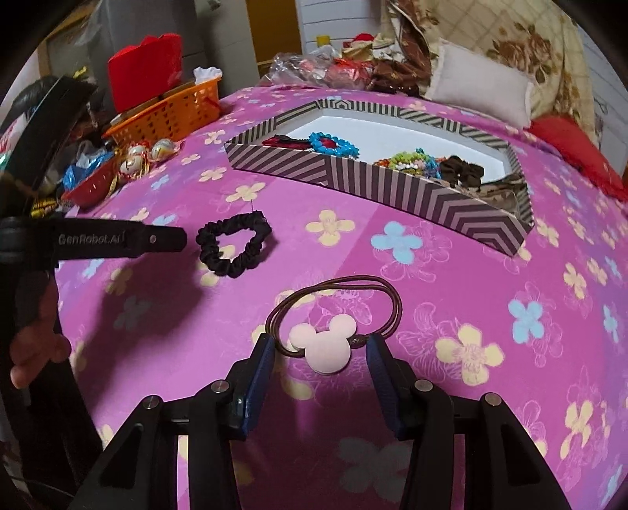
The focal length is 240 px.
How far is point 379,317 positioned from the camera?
13.9 centimetres

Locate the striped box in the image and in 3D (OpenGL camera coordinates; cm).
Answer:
(393, 192), at (6.4, 7.0, -18.6)

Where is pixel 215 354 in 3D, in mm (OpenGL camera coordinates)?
(-62, -47, -134)

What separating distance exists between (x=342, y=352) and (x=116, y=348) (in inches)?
6.90

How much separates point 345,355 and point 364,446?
51 mm

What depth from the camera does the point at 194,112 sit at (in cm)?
43.8

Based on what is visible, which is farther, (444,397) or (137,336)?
(137,336)

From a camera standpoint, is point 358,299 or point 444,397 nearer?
point 444,397

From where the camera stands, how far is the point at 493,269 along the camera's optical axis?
0.150 metres

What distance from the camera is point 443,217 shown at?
6.84 inches

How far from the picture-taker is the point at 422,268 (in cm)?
15.7

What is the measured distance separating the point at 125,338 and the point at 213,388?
5.30 inches

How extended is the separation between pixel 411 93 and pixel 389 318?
3.069ft

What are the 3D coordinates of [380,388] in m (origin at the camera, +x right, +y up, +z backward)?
(0.027, -0.046, -0.090)

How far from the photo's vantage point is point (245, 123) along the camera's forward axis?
1.407 ft

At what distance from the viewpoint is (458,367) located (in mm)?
114

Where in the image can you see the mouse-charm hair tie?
(328,345)

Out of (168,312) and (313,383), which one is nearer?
(313,383)

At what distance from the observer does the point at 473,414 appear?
6.1 centimetres
